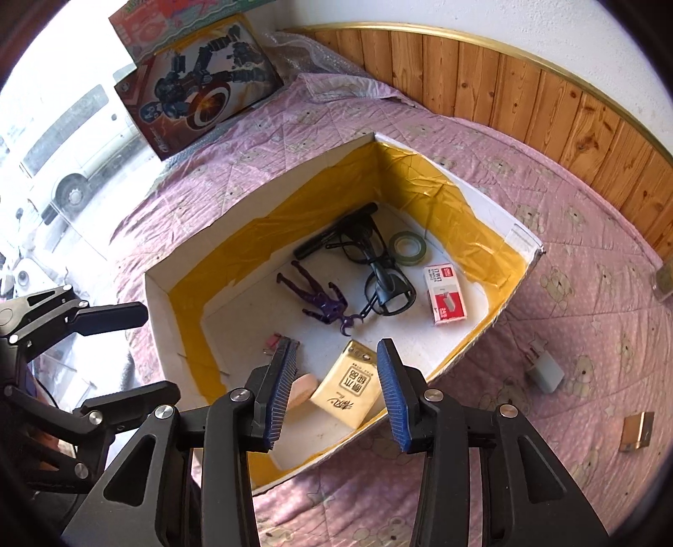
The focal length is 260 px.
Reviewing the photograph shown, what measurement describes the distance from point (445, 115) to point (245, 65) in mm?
596

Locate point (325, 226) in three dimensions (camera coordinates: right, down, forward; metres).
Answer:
(-0.011, -0.070, 0.342)

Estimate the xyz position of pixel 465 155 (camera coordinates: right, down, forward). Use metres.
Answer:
(0.255, -0.239, 0.414)

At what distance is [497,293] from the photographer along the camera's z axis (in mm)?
243

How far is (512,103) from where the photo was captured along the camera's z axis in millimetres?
351

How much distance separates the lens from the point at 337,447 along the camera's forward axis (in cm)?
11.8

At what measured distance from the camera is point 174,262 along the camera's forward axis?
0.232 meters

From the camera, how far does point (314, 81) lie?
1.806 ft

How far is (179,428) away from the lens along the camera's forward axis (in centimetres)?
6.1

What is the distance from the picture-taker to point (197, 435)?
61 mm

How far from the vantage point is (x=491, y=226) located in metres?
0.208

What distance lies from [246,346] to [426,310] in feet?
0.700

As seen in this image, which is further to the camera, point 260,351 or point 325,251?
point 325,251

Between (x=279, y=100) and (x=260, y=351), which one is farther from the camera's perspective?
(x=279, y=100)

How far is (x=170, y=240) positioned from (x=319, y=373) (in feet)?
1.216

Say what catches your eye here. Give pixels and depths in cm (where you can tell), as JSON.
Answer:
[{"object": "brown block", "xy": [637, 429]}, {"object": "white plug", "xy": [545, 370], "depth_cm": 19.8}, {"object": "box", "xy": [261, 197], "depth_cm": 25.5}, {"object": "tissue pack", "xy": [349, 391], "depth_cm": 22.4}]

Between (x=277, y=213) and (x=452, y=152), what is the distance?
1.207 feet

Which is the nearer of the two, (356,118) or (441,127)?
(441,127)
